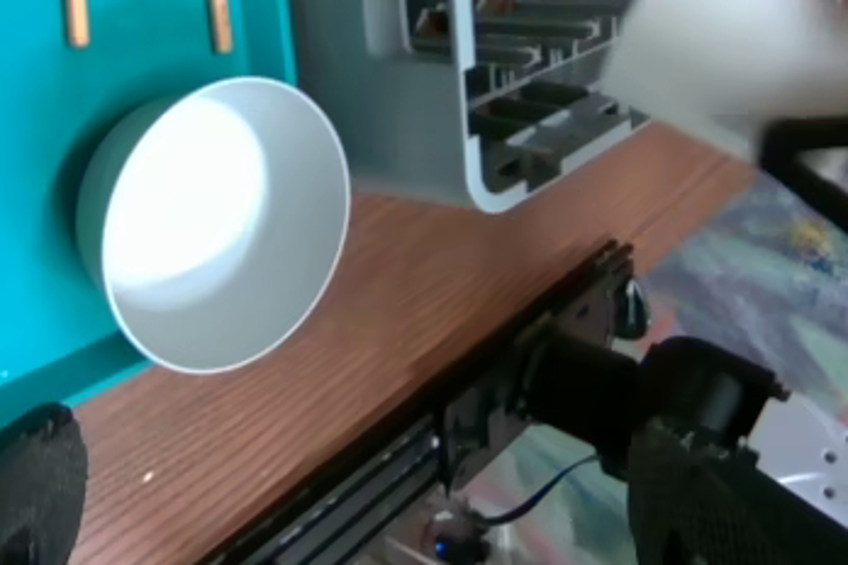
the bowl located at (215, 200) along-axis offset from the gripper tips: 24 cm
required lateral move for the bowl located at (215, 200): left
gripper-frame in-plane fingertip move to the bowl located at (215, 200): left: 7 cm, then down: 10 cm
